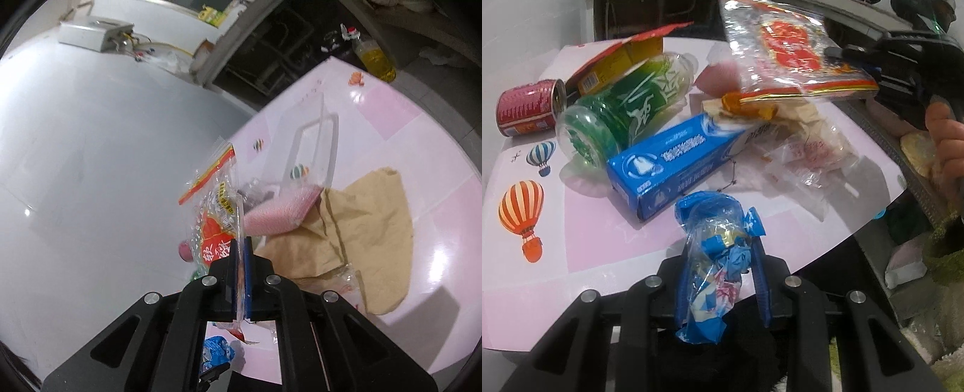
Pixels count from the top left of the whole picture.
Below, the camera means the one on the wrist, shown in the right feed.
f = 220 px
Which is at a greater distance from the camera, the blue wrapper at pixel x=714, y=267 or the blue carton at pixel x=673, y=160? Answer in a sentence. My answer is the blue carton.
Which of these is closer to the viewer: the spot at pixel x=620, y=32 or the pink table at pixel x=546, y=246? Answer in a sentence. The pink table at pixel x=546, y=246 is the nearer one.
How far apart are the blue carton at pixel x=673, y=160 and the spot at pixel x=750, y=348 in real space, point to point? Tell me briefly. Somewhere around 15.9 centimetres.
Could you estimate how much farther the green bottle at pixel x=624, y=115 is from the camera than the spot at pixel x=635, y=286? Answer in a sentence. My estimate is 8.3 centimetres.
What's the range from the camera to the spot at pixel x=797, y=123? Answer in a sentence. The depth is 22.8 centimetres.
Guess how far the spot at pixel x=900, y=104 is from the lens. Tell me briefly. Close to 16.6 centimetres.
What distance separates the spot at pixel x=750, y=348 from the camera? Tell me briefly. Approximately 13.8 centimetres.
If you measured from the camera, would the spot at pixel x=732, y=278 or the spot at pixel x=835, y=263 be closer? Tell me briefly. The spot at pixel x=732, y=278, I think.
